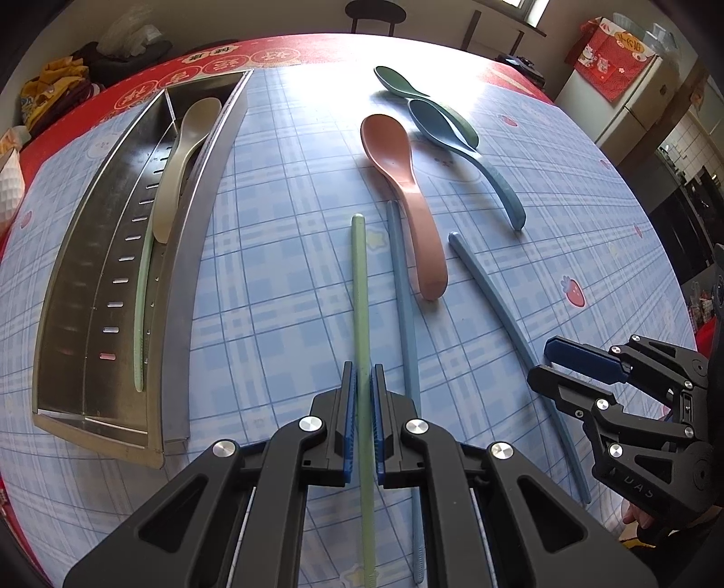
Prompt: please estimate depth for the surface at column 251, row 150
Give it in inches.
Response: around 7.0 inches

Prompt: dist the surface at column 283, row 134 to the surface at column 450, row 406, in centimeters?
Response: around 22.5 centimeters

